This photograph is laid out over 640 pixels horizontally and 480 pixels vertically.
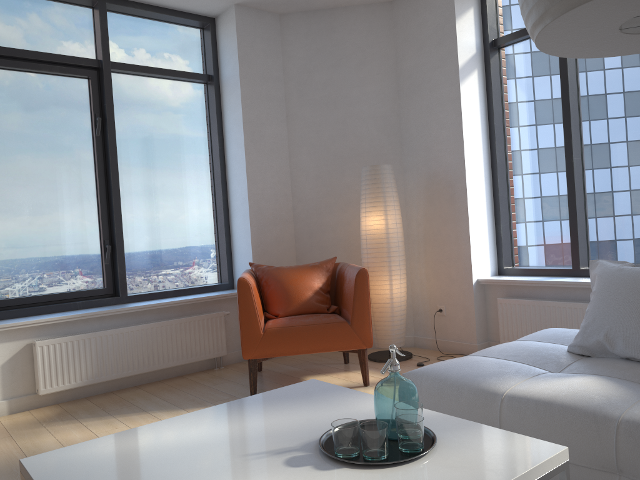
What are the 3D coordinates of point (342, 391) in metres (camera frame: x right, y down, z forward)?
(0.08, 0.57, 2.08)

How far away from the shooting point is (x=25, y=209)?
4.02 metres

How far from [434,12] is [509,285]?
2.24 m

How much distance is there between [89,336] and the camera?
152 inches

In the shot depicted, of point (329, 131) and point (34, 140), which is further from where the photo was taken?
point (329, 131)

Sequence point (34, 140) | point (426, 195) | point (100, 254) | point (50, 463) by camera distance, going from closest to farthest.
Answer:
point (50, 463), point (34, 140), point (100, 254), point (426, 195)

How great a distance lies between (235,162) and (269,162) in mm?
283

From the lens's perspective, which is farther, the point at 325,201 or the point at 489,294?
the point at 325,201

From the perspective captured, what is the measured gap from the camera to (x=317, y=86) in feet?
16.0

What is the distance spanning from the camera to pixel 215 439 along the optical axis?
5.49 ft

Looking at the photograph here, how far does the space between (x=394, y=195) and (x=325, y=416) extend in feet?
9.11

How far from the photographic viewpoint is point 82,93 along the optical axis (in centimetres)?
429

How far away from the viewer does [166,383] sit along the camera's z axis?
163 inches

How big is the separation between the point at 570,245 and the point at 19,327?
3912mm

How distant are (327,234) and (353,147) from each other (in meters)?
0.79

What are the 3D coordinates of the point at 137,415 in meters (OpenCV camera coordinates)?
(-1.13, 1.08, 3.42)

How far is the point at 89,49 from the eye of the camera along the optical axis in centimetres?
433

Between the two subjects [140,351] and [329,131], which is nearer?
[140,351]

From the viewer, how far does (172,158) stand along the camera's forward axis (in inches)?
186

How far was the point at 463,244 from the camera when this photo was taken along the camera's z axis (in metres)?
4.36

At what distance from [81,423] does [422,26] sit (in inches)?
151

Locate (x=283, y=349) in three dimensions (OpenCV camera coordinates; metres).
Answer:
(-0.24, 0.71, 3.61)

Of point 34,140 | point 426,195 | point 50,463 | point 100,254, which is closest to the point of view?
point 50,463
